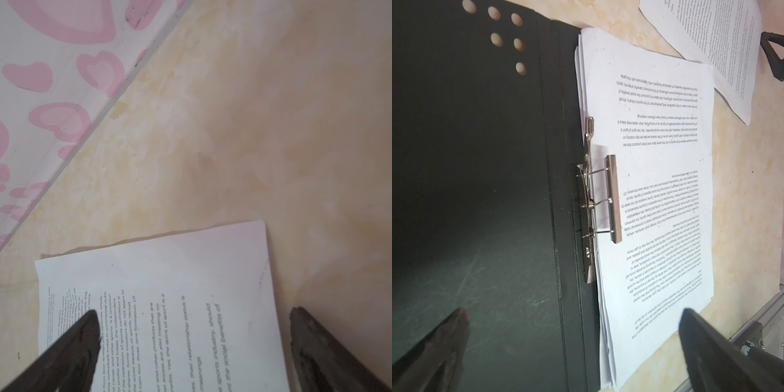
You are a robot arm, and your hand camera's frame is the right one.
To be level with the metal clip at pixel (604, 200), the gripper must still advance 98 millimetres.
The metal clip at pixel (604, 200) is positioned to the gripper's right.
